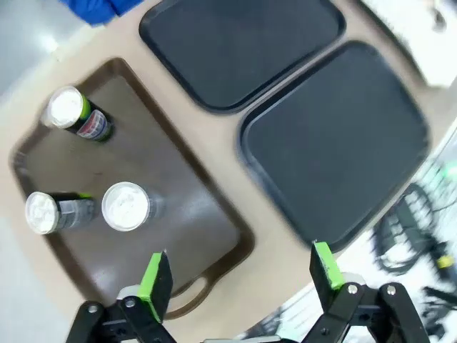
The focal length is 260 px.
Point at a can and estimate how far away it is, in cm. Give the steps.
Position in the image: (127, 208)
Opposite edges: (126, 181), (126, 231)
Size in the image = 231 - 181 = 50 px
Real size ≈ 5.3 cm
Depth = focal length * real size / size in the image = 260 * 5.3 / 50 = 27.6 cm
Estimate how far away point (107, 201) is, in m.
0.256
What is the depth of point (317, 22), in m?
0.404
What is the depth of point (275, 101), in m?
0.395
